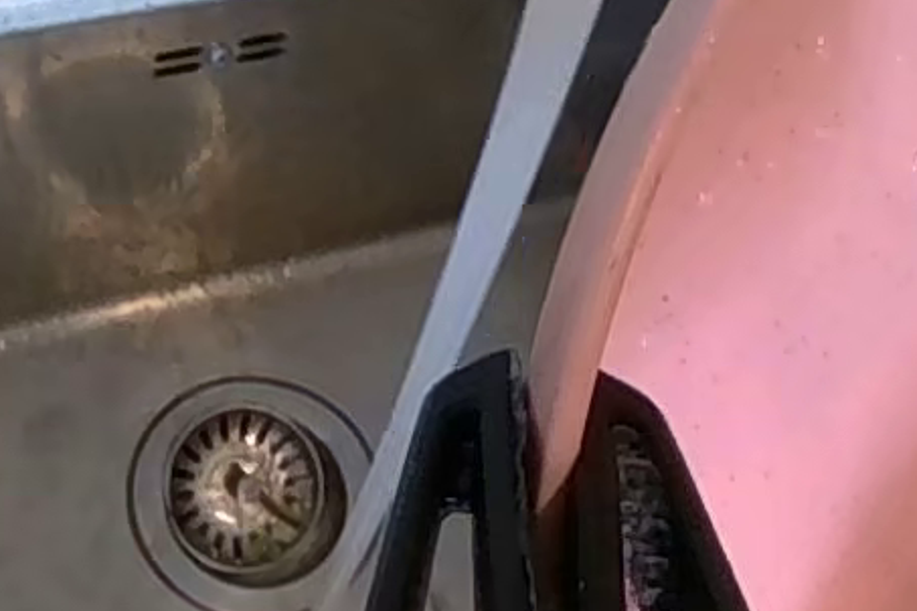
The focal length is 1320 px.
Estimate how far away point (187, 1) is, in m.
0.46
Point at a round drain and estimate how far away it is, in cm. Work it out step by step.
Location: (243, 444)
Edge pixels: (199, 605), (275, 381)
Apparent size = √((275 - 199)² + (605 - 381)²) = 237 px
Real size ≈ 11.6 cm
Distance = focal length · real size / apparent size = 1320 · 11.6 / 237 = 64.6 cm
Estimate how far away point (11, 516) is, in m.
0.59
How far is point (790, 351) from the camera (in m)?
0.16
